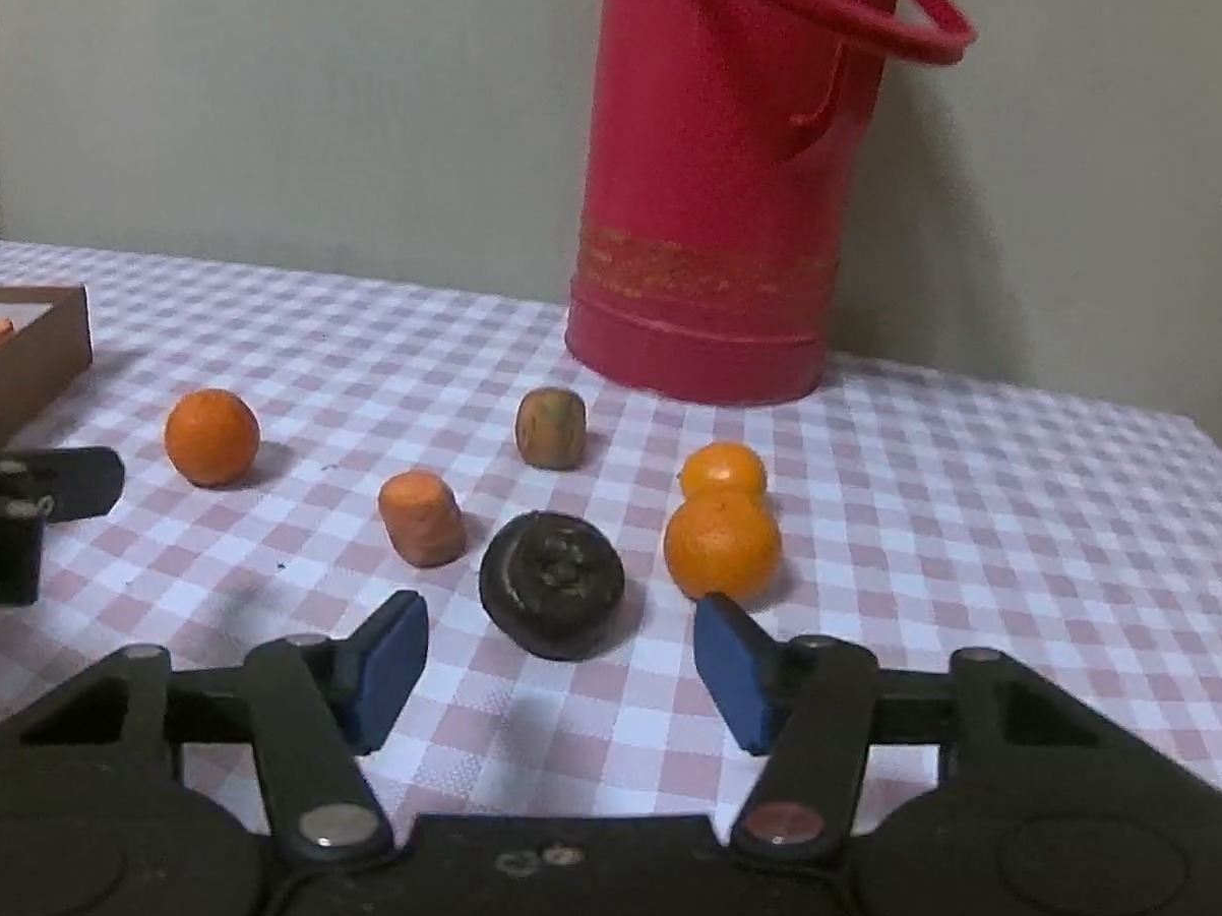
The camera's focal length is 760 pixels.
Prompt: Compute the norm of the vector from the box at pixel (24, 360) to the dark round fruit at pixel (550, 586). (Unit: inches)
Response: I'd say 11.0 inches.

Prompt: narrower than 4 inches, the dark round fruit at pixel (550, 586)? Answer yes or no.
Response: Yes.

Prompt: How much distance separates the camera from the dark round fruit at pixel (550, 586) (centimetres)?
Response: It's 21.3 centimetres away.

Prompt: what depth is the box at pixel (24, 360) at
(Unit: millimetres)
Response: Looks like 295 millimetres.

